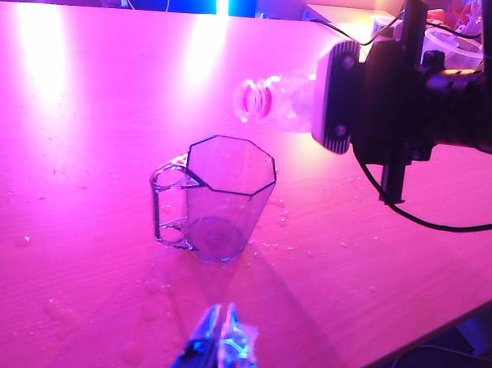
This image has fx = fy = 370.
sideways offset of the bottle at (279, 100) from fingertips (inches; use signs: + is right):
+0.9
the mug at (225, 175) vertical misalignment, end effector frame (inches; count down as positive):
+3.3
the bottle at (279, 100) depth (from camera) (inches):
12.5
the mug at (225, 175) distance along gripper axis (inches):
8.8
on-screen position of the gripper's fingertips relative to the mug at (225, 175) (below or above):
below
